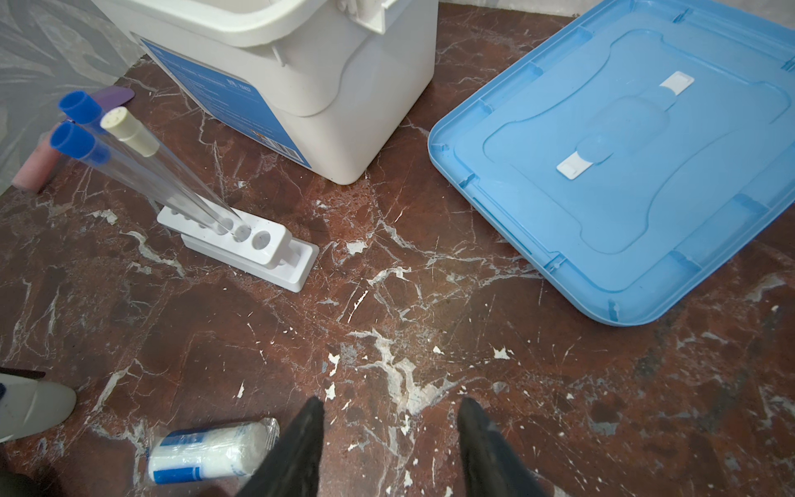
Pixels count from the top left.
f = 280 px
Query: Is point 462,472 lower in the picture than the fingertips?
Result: yes
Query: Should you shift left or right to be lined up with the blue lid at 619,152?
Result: right
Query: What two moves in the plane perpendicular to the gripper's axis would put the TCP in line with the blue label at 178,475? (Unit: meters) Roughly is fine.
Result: 0.15 meters left, 0.14 meters down
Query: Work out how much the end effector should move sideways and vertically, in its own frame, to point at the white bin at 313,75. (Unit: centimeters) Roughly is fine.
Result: 5 centimeters left, 10 centimeters up
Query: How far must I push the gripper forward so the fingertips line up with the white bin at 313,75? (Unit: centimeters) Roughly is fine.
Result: around 15 centimeters
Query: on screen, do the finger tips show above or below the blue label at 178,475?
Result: above
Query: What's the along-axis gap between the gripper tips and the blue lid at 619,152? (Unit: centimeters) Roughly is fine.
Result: around 21 centimeters
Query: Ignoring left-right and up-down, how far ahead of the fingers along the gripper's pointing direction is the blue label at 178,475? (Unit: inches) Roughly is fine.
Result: around 2 inches
